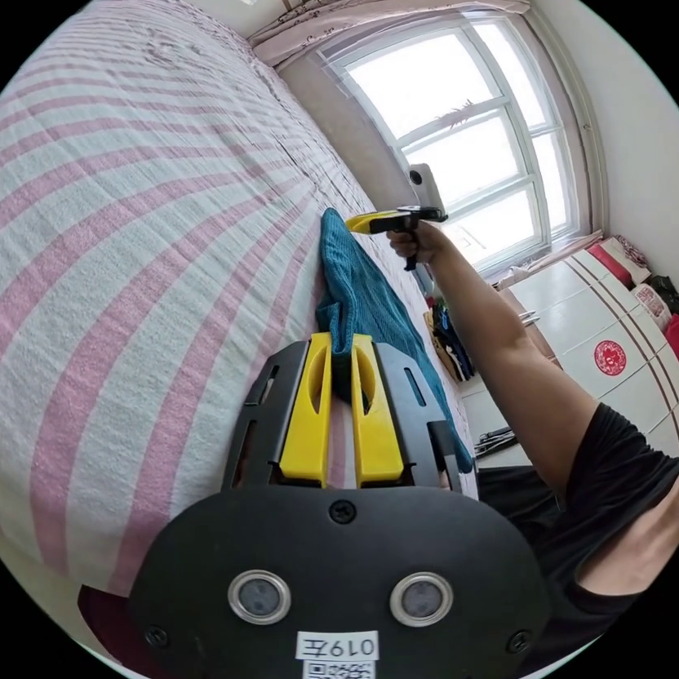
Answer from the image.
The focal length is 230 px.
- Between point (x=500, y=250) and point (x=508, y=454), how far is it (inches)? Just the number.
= 100.9
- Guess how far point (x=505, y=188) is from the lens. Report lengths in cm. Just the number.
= 191.5
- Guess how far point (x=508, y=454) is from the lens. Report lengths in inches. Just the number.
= 53.3
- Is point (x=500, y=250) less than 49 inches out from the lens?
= No.
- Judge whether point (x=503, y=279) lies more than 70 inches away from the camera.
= Yes.
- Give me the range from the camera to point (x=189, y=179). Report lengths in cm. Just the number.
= 12.5
